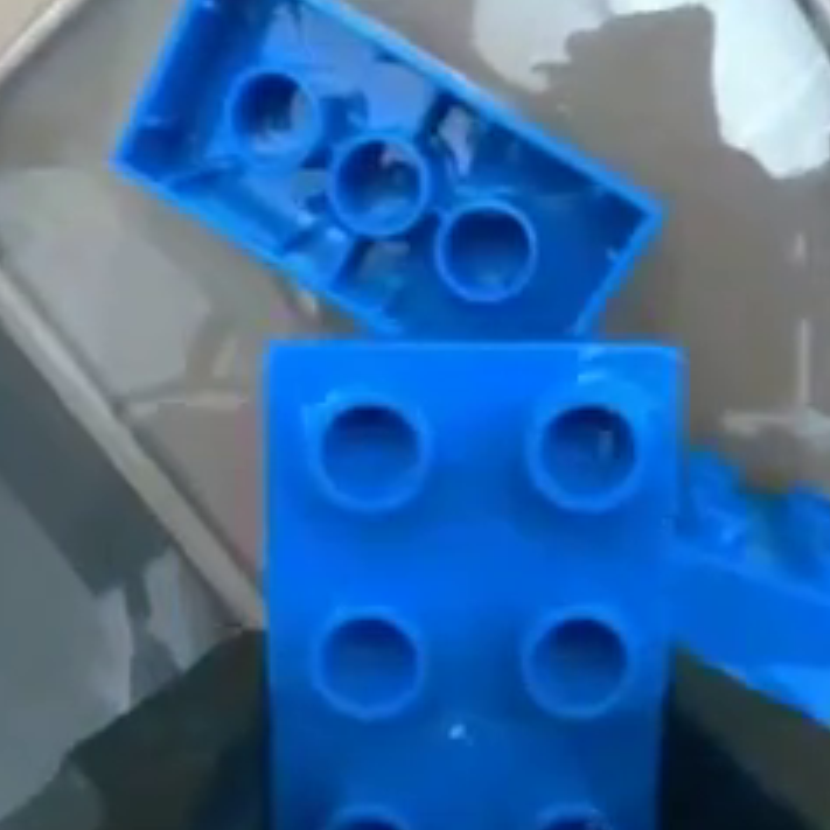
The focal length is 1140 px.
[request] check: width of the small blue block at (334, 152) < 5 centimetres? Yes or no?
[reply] yes
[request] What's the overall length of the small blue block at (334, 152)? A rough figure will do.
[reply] approximately 7 centimetres
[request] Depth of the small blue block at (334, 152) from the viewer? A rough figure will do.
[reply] approximately 15 centimetres
